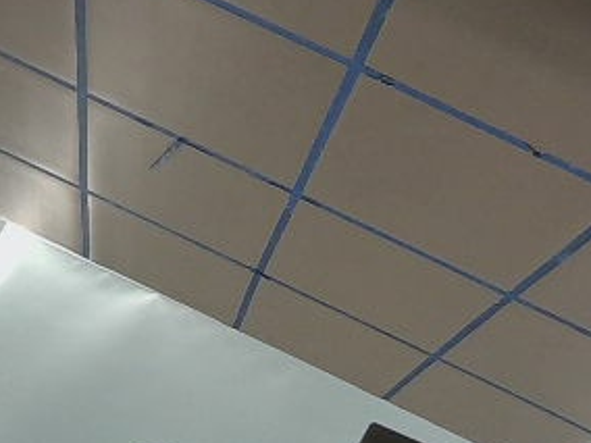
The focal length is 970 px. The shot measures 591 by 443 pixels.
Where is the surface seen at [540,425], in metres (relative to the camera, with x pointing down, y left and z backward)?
(0.263, -0.314, -1.252)

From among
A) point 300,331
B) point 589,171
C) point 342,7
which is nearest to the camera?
point 342,7

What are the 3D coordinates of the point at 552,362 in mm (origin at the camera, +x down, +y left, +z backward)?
(157, -284, -1077)

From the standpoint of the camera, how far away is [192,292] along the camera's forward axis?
4.387ft

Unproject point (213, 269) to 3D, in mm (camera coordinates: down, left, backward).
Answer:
(61, 105, -1232)

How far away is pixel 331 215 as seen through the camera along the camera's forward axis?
3.222ft

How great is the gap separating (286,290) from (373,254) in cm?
20.6

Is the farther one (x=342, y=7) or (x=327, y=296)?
(x=327, y=296)

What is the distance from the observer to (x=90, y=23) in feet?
2.79

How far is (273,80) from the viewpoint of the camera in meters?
0.81

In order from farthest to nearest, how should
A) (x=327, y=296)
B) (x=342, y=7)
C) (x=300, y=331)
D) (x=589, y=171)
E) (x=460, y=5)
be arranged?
(x=300, y=331) > (x=327, y=296) > (x=589, y=171) > (x=342, y=7) > (x=460, y=5)

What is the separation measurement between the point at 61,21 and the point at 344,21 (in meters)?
0.29

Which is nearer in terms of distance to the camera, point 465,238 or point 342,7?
point 342,7

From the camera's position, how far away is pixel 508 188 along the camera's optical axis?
81.6 cm

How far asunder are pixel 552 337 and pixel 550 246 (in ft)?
0.62

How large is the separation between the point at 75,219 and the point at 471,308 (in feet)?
1.76

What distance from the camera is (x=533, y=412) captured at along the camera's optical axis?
1.22 meters

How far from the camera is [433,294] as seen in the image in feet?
3.42

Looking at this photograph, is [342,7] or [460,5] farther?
[342,7]

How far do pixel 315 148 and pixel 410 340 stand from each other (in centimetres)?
38.5

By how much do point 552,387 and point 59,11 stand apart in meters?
0.69

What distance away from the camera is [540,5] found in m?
0.62

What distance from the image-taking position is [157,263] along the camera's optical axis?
1288 millimetres
